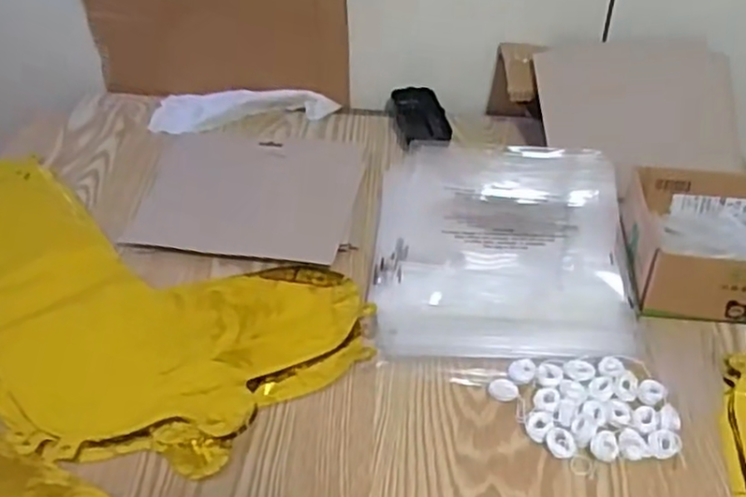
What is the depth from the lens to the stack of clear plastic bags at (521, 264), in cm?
64.0
